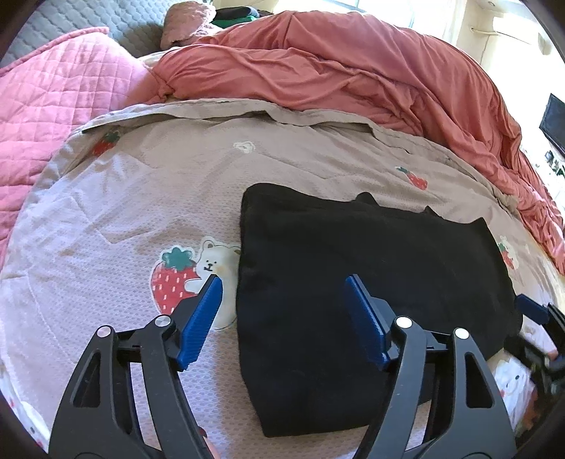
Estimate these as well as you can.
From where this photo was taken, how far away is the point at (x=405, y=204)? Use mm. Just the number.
299
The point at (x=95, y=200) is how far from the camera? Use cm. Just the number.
20
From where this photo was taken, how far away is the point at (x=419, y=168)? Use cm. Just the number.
39
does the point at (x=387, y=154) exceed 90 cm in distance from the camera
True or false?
False
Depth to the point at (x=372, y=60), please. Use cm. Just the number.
38
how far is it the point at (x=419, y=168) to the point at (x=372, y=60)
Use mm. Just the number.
286
